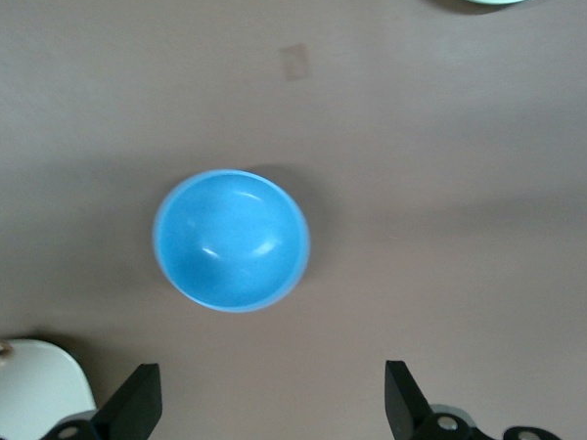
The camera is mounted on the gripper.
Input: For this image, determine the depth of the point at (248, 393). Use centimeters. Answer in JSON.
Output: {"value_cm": 45.4}
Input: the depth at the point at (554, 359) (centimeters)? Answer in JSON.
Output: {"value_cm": 45.9}
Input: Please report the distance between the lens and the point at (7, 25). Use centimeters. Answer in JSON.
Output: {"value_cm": 33.5}
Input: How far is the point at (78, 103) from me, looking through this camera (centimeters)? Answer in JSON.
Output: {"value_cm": 35.4}
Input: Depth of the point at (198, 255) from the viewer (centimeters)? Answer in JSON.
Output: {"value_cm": 37.7}
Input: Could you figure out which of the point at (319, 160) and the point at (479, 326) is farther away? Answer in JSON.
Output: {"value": "point at (479, 326)"}
